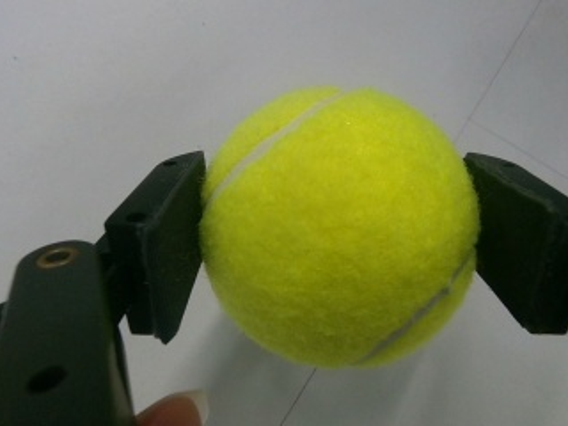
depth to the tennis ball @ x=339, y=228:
7.8 cm
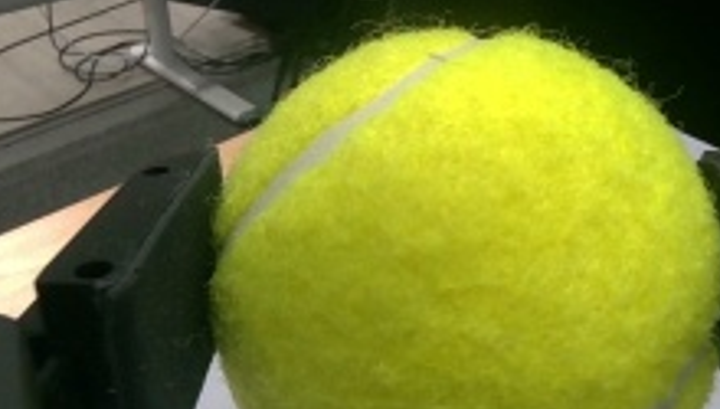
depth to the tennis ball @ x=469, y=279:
7.8 cm
